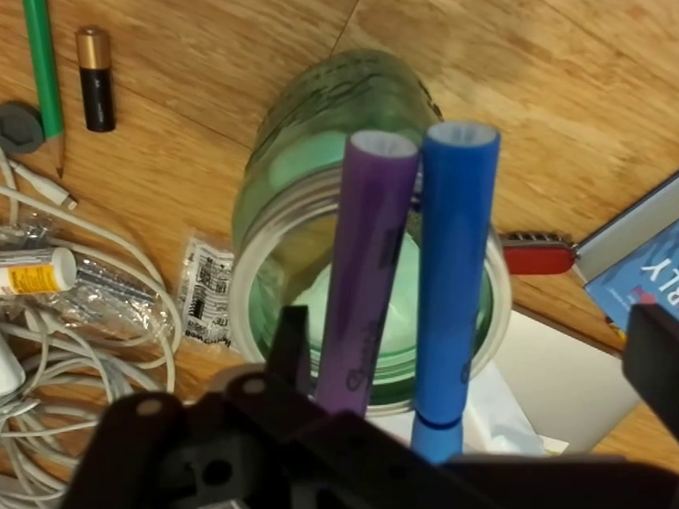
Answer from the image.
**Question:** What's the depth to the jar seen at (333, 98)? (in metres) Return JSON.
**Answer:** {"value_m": 0.220}

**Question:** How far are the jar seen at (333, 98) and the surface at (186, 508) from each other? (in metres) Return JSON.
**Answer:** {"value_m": 0.153}

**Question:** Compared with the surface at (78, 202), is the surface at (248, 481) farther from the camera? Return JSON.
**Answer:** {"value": false}

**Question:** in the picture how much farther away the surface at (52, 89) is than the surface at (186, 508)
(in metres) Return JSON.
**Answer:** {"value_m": 0.191}

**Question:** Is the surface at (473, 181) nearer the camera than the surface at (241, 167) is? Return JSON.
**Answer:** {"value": true}

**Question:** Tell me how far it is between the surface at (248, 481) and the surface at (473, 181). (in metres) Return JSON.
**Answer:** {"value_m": 0.081}

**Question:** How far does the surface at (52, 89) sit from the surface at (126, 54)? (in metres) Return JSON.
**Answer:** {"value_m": 0.042}

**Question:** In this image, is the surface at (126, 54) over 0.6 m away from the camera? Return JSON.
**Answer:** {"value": false}

